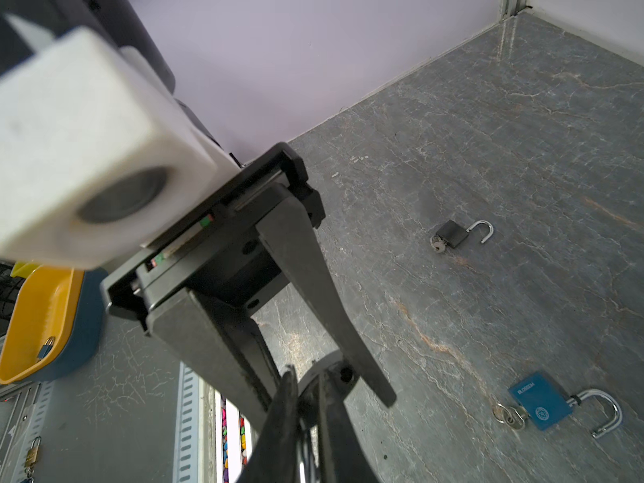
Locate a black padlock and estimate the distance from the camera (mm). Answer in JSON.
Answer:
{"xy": [454, 234], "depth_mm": 397}

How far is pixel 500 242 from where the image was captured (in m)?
0.381

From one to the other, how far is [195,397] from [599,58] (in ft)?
2.723

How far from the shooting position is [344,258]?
0.451 meters

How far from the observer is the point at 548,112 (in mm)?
445

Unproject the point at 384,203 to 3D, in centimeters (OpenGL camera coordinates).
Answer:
(10.6, 6.3, -47.4)

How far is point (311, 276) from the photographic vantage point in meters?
0.106

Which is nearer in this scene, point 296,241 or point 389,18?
point 296,241

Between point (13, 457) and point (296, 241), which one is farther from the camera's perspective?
point (13, 457)

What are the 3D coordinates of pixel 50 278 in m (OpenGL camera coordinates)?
(-0.649, -0.082, -0.610)

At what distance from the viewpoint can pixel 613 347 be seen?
299 millimetres

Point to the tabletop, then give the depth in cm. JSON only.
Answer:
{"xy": [542, 125], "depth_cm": 43.8}

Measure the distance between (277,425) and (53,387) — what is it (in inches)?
30.46

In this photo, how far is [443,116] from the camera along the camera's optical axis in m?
0.516

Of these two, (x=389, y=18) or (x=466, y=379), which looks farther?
(x=389, y=18)

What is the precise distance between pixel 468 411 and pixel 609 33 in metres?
0.611

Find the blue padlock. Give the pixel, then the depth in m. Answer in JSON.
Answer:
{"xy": [539, 404], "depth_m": 0.287}

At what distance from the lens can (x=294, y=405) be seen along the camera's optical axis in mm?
80

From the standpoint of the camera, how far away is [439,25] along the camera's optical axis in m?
0.584

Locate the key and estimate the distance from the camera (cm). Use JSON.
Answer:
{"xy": [508, 415], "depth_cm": 29.9}

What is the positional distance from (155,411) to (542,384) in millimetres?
537
